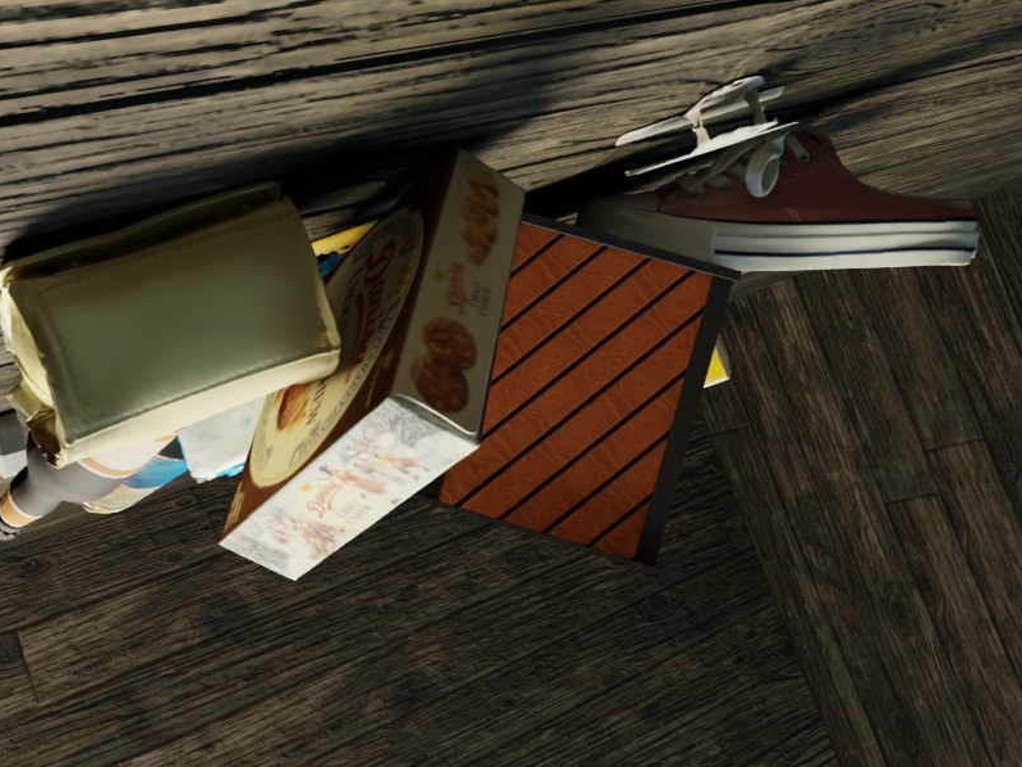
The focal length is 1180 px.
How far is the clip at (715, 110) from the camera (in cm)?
59.9
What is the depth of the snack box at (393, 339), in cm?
50.7
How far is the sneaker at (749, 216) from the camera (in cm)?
72.6
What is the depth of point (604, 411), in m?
0.649
